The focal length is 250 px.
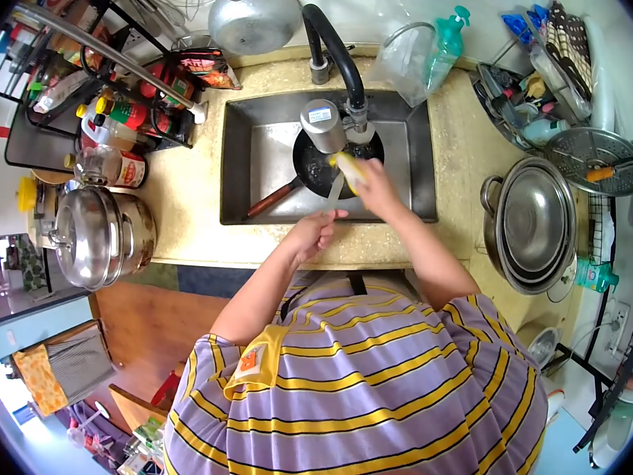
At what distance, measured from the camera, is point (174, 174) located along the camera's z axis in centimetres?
60.9

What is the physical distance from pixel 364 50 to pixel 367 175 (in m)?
0.346

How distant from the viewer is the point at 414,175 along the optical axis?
73.0 centimetres

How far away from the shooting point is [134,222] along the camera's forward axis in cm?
50.7

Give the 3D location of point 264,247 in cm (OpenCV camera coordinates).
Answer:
(-12.8, 2.5, 59.8)

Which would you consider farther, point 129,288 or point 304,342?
point 129,288

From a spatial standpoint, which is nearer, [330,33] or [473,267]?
[330,33]

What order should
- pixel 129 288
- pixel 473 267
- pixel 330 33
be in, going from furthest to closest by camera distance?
pixel 129 288 → pixel 473 267 → pixel 330 33

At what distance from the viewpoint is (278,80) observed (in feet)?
1.824

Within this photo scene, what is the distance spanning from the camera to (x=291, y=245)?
444 mm

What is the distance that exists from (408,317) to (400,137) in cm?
66.5

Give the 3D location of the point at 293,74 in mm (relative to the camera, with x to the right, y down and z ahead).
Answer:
(-63, -435, 548)

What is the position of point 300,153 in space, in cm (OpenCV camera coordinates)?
(-5.0, -26.3, 73.5)

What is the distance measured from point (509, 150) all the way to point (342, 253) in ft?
1.911

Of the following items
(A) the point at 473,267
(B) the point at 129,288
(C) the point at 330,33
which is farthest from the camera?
(B) the point at 129,288

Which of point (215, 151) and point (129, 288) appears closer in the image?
point (215, 151)

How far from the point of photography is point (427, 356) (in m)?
0.226

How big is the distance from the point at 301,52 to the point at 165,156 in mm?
497

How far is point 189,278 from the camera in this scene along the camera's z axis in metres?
1.500

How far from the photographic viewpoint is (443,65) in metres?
0.373

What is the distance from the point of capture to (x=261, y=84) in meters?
0.562

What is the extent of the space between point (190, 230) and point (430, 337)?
2.029ft

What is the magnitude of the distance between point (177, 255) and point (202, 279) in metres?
0.949
